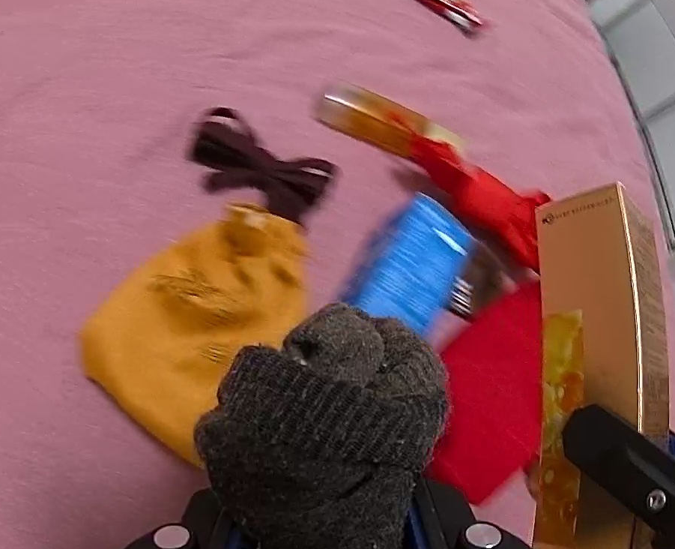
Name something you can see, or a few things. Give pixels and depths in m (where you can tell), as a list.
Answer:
- yellow sock (191, 331): 0.221 m
- blue packet (408, 264): 0.254 m
- dark hair tie (258, 163)
- rolled dark grey sock (326, 436): 0.075 m

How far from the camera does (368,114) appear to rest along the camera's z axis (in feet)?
1.074

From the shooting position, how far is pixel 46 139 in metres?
0.248

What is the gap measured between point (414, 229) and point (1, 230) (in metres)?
0.245

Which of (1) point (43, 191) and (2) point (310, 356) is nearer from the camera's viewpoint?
(2) point (310, 356)

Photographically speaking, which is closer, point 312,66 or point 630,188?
point 312,66

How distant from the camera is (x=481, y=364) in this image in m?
0.282

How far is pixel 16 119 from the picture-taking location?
0.798 feet

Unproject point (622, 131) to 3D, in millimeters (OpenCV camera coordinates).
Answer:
(430, -232, 584)

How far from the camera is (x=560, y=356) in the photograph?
0.408 ft

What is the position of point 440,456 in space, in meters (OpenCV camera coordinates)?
(0.058, 0.100, 0.237)

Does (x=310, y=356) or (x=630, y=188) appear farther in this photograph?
(x=630, y=188)

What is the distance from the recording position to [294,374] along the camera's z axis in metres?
0.081

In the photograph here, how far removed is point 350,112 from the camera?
1.074 ft

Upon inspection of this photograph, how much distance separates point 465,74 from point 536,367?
0.310m

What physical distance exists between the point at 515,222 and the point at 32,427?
0.354 metres

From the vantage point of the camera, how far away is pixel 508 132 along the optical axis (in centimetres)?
43.1

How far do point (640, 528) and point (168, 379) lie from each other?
0.204 metres
